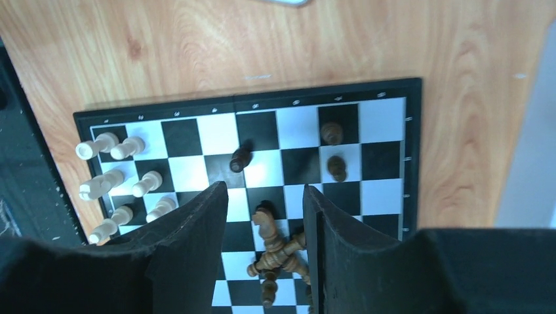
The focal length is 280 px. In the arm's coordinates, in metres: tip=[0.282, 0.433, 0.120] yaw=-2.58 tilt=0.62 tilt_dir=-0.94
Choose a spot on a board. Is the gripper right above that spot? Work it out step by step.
Board: at (193, 131)
Where the gripper would land: (273, 151)
Gap right in the picture ~ -0.065 m
Gap up in the picture ~ 0.016 m
Picture right, in the arm's axes = (cos(yaw), sin(yaw)) = (cos(-2.58), sin(-2.58)) = (-0.846, -0.533)
Picture up, in the arm's axes = (-sin(yaw), cos(yaw)) = (0.533, -0.846)
Move = gap right * picture right + gap up * picture up = -0.065 * (-0.846, -0.533) + 0.016 * (0.533, -0.846) = (0.064, 0.021) m
Goal = tip + move = (0.282, 0.433) + (0.064, 0.021) = (0.346, 0.454) m
Distance to move = sqrt(0.064**2 + 0.021**2) = 0.067 m
Lined up (within 0.02 m)? 0.067 >= 0.02, so no
